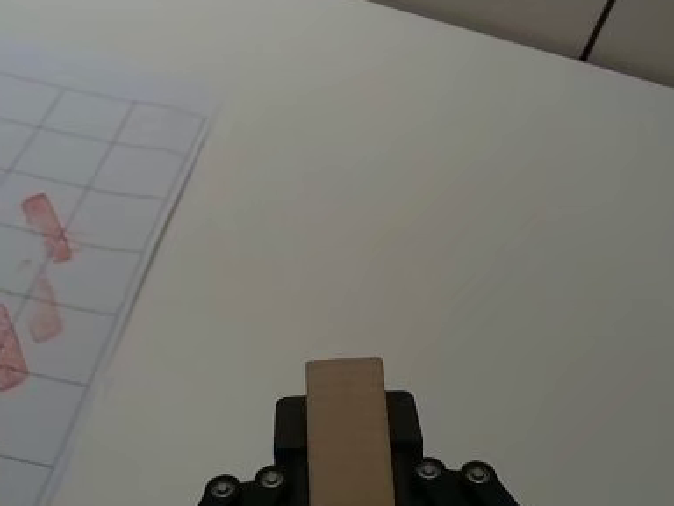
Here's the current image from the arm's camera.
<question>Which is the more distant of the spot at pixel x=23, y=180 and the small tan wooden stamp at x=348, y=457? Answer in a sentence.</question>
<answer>Comparing the small tan wooden stamp at x=348, y=457 and the spot at pixel x=23, y=180, the more distant object is the spot at pixel x=23, y=180.</answer>
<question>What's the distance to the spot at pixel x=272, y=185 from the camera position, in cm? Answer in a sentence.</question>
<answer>The distance from the camera to the spot at pixel x=272, y=185 is 34cm.</answer>
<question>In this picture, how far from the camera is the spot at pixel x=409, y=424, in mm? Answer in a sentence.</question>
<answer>Along the camera's viewing axis, the spot at pixel x=409, y=424 is 162mm out.</answer>
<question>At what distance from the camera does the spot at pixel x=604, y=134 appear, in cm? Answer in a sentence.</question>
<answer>From the viewpoint of this photo, the spot at pixel x=604, y=134 is 39cm away.</answer>
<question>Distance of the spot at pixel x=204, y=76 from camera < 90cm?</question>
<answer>yes</answer>
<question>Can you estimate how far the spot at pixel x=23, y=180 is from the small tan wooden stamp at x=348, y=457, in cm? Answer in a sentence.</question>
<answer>The small tan wooden stamp at x=348, y=457 and the spot at pixel x=23, y=180 are 23cm apart.</answer>
